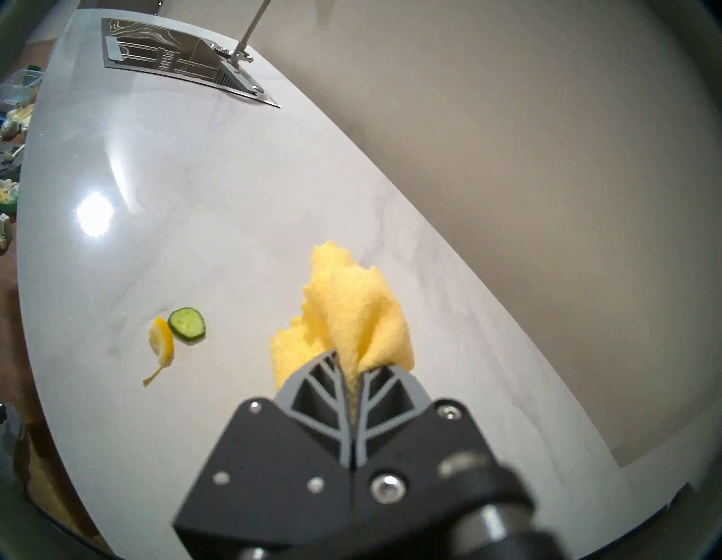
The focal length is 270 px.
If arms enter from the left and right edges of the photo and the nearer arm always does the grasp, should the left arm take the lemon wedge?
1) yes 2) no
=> 1
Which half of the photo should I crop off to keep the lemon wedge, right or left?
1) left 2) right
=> 2
